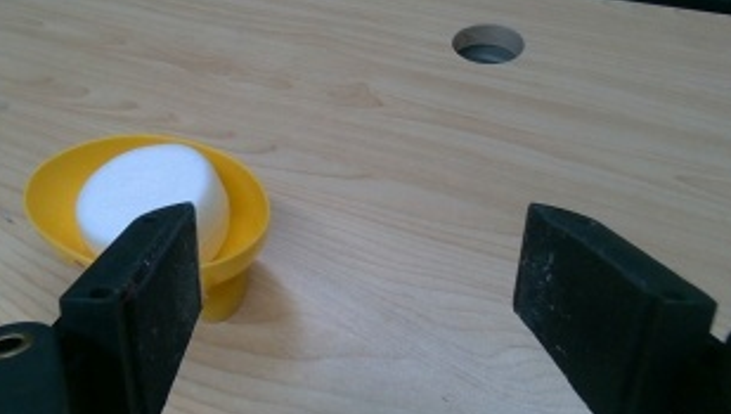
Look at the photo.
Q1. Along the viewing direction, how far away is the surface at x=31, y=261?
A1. around 27.3 cm

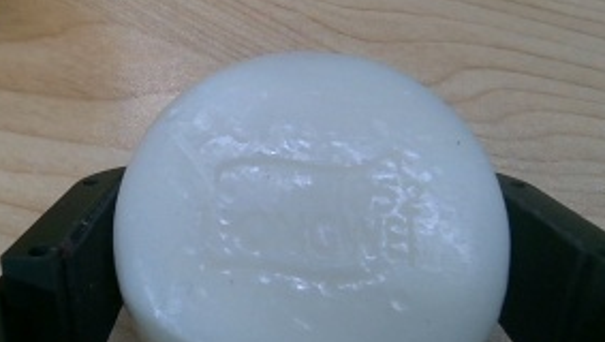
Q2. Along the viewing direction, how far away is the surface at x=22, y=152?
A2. around 10.8 cm

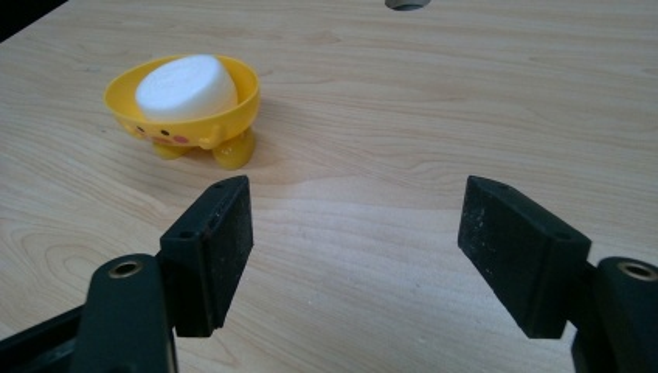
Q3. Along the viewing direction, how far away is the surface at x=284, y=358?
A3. around 17.2 cm

